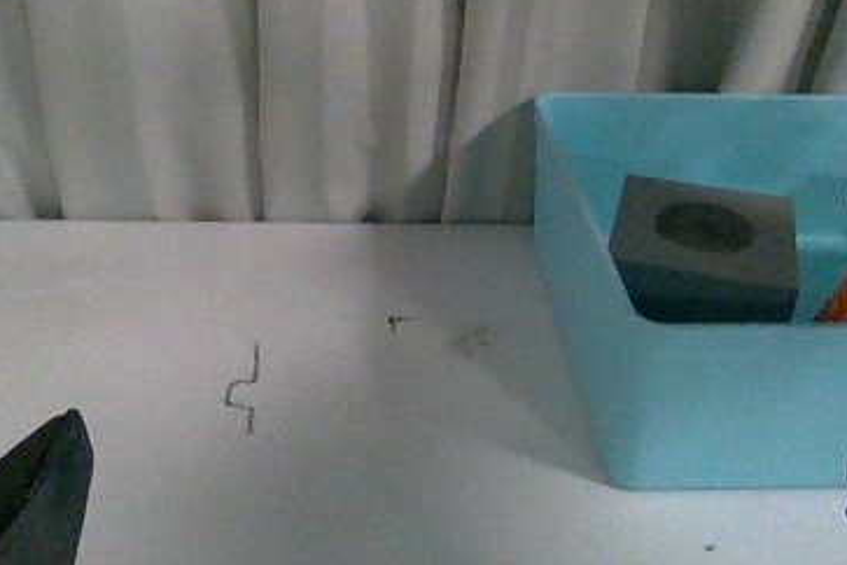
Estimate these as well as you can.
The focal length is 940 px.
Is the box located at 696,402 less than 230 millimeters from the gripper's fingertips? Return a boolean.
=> false
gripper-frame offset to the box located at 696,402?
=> right: 131 millimeters, down: 191 millimeters, forward: 226 millimeters
